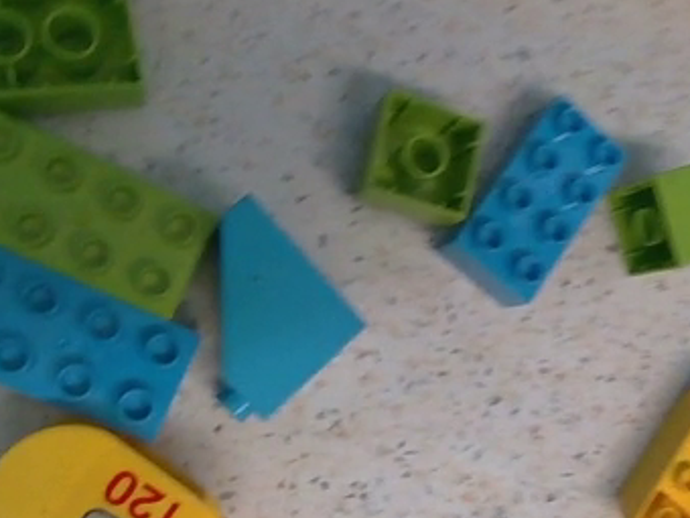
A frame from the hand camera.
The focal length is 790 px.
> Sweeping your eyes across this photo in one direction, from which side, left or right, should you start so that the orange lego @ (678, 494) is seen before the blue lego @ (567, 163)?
right
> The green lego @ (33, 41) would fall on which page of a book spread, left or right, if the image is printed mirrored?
right
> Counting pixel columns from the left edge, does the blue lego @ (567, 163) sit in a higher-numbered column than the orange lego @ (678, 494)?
no
